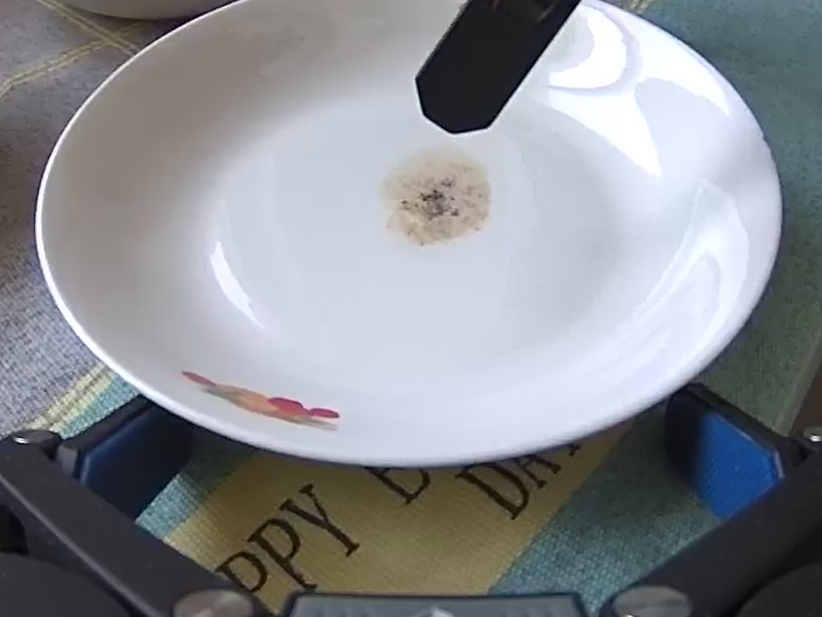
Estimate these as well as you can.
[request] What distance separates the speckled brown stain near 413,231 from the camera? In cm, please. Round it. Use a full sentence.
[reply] From where the picture was taken, the speckled brown stain near 413,231 is about 19 centimetres away.
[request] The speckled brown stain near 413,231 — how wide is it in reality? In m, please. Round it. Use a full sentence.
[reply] The estimated width of the speckled brown stain near 413,231 is 0.03 metres.
